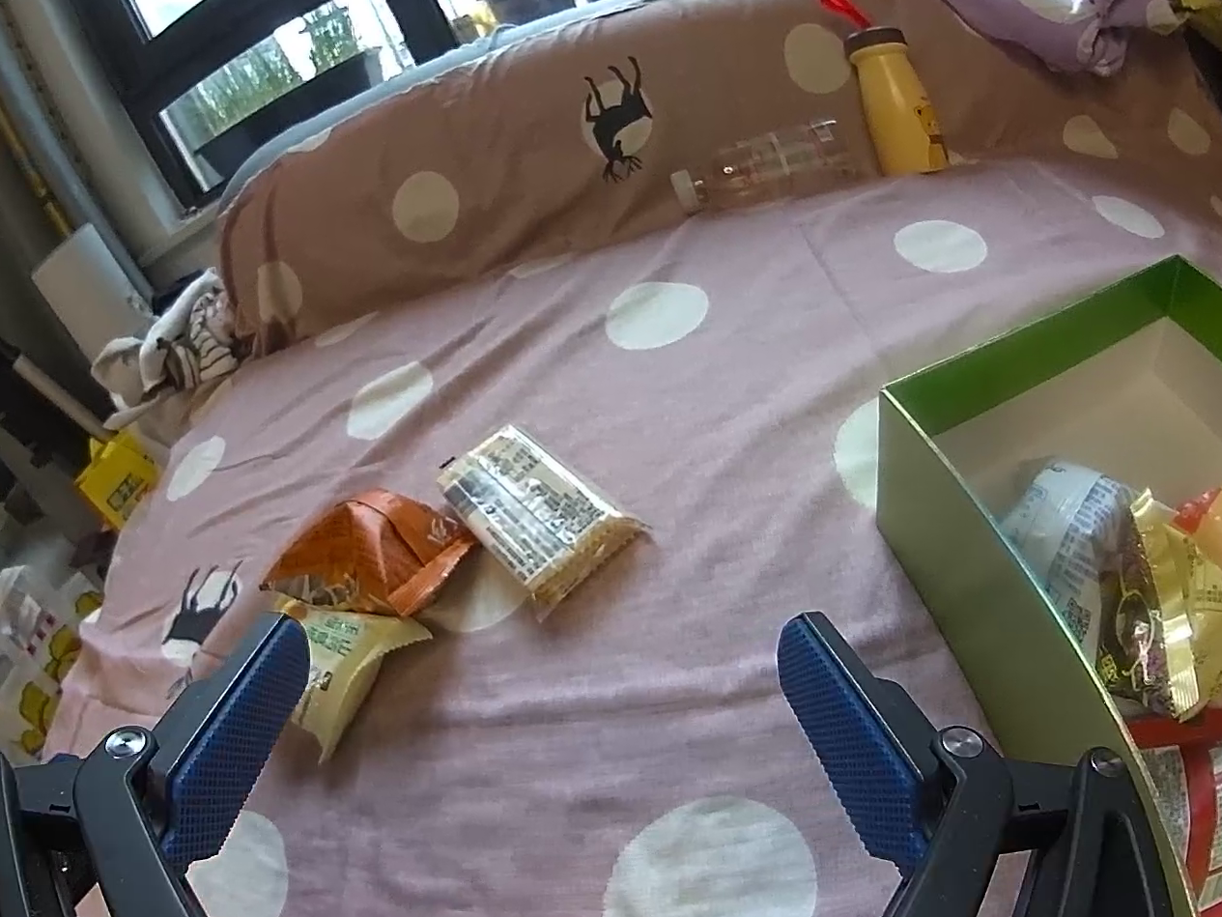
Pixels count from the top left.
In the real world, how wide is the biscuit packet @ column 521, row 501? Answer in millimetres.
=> 53
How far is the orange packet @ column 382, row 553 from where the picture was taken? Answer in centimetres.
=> 23.6
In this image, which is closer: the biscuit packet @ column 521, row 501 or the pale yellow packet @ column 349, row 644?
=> pale yellow packet
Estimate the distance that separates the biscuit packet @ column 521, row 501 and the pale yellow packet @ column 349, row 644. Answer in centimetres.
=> 10.2
